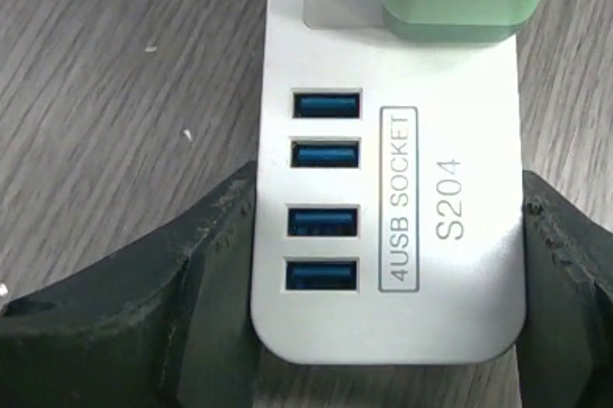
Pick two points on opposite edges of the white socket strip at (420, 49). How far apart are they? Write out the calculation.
Actual size: about 4.8 cm
Edges: (267, 42), (515, 54)
Size in the image = sqrt((515 - 267)^2 + (54 - 42)^2) = 248 px
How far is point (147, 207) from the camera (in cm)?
14.9
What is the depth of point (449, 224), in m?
0.121
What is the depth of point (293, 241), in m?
0.120
